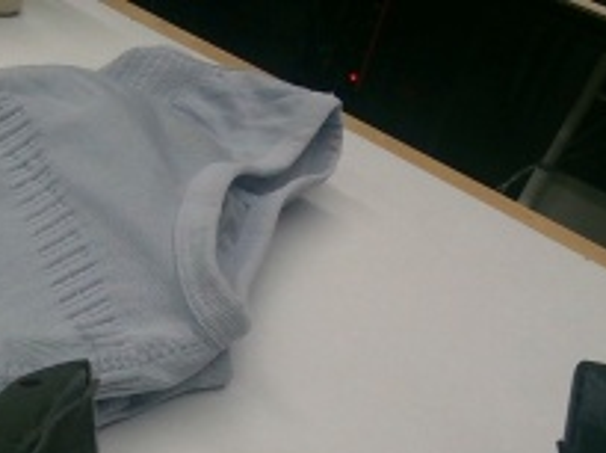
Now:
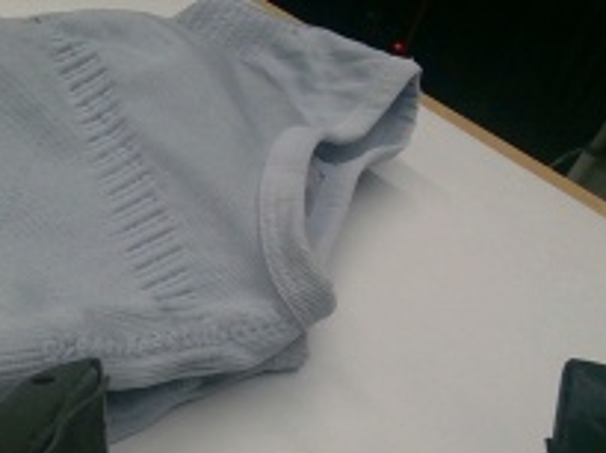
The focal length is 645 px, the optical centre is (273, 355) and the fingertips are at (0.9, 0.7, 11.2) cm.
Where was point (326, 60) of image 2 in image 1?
[251, 99]
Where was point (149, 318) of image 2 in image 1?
[68, 345]
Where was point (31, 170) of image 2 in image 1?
out of view
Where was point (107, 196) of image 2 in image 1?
[33, 237]
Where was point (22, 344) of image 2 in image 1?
out of view
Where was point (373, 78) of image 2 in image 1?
[296, 113]
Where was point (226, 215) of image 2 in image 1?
[145, 248]
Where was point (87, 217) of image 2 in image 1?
[13, 256]
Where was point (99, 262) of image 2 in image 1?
[24, 296]
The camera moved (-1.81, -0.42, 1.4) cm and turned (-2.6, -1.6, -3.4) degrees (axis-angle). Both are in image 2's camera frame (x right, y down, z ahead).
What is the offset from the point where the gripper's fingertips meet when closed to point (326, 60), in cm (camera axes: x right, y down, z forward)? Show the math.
In image 1: (251, 99)
Lens distortion: small
Corrected for the turn = (251, 99) rotated by (2.6, 1.6, 3.4) degrees = (285, 64)
Shift in x = 285 - 326 = -41 px
Pixels from centre = 285 - 273 = 12 px
Depth = (focal length · move right - pixels from centre · move ahead) / shift = (645 · (-1.81) - 12 · 1.4) / (-41) = (-1167.45 - 16.8) / (-41) = -1184.25 / (-41) = 28.9 cm
Right of the camera = (x - centre x) · depth / focal length = (326 - 273) · 28.9 / 645 = 2.4 cm
Down from the camera = (y - centre y) · depth / focal length = (60 - 355) · 28.9 / 645 = -13.2 cm
From the fingertips = (right, down, depth) - fingertips = (2.4, -13.2, 28.9) - (0.9, 0.7, 11.2) = (1.5, -13.9, 17.7) cm
Is that point where the fingertips would close? no
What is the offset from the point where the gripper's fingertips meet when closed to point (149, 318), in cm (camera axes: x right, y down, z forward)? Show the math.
In image 1: (68, 345)
Lens distortion: small
Corrected for the turn = (68, 345) rotated by (2.6, 1.6, 3.4) degrees = (89, 304)
Shift in x = 89 - 149 = -60 px
Pixels from centre = 89 - 273 = -184 px
Depth = (focal length · move right - pixels from centre · move ahead) / shift = (645 · (-1.81) - (-184) · 1.4) / (-60) = (-1167.45 - (-257.6)) / (-60) = -909.85 / (-60) = 15.2 cm
Right of the camera = (x - centre x) · depth / focal length = (149 - 273) · 15.2 / 645 = -2.9 cm
Down from the camera = (y - centre y) · depth / focal length = (318 - 355) · 15.2 / 645 = -0.9 cm
From the fingertips = (right, down, depth) - fingertips = (-2.9, -0.9, 15.2) - (0.9, 0.7, 11.2) = (-3.8, -1.6, 4.0) cm
Is that point where the fingertips would close? no
